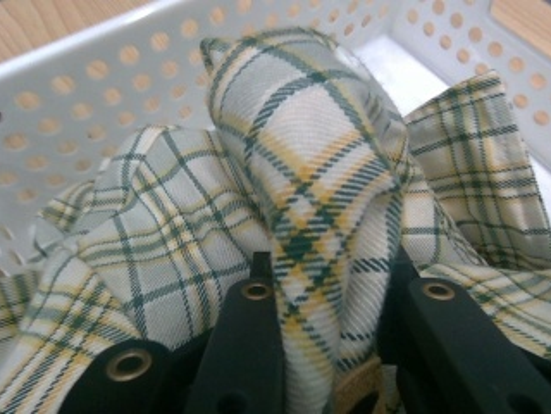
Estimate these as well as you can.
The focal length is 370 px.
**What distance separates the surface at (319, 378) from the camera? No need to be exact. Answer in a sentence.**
From the viewpoint of this photo, the surface at (319, 378) is 7 centimeters away.

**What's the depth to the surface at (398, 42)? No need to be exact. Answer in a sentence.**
In this image, the depth of the surface at (398, 42) is roughly 26 centimeters.

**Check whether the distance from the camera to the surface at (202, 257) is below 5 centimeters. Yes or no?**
No.

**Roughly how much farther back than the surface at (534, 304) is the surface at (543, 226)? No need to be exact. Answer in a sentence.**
Along the optical axis, the surface at (543, 226) is offset behind the surface at (534, 304) by 3 centimeters.

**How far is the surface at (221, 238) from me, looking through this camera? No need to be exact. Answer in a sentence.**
From the viewpoint of this photo, the surface at (221, 238) is 10 centimeters away.

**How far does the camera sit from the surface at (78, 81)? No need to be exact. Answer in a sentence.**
The picture puts the surface at (78, 81) at a depth of 16 centimeters.

